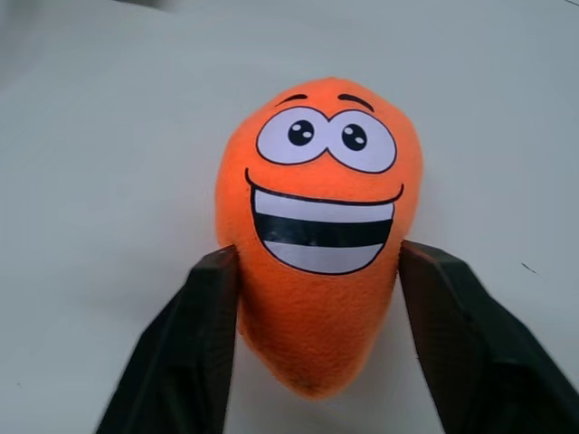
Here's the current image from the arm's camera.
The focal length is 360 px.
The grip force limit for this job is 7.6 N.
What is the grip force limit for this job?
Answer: 7.6 N
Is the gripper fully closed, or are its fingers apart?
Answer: The gripper is partly open, with its two fingers apart on either side of an object.
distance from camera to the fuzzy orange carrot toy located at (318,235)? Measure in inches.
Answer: 3.6 inches
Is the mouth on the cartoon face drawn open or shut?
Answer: The mouth is drawn wide open in a big smile.
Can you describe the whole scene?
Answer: A bright orange plush toy with a cartoon face sits between two dark gripper fingers. Behind it is a plain, pale grey-white surface with a few small dark marks.
